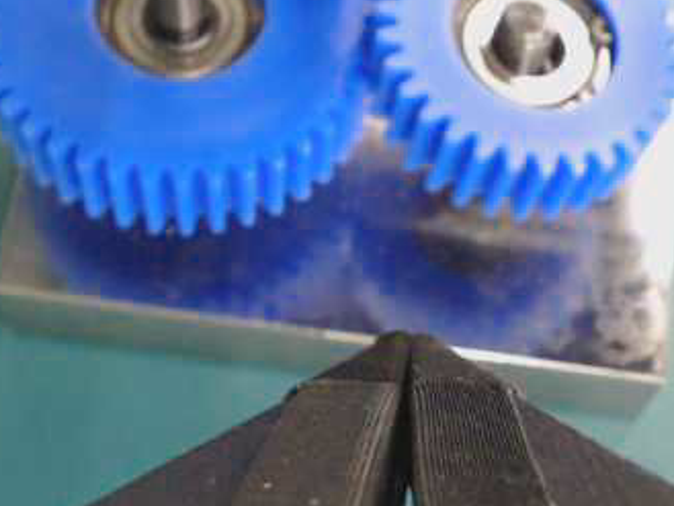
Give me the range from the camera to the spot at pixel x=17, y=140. Looks like 26.1 centimetres.
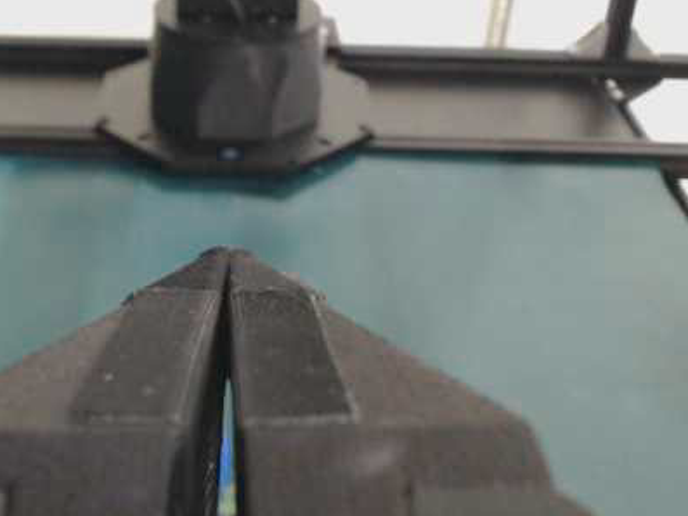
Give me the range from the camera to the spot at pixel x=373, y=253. Looks like 68.8 centimetres.
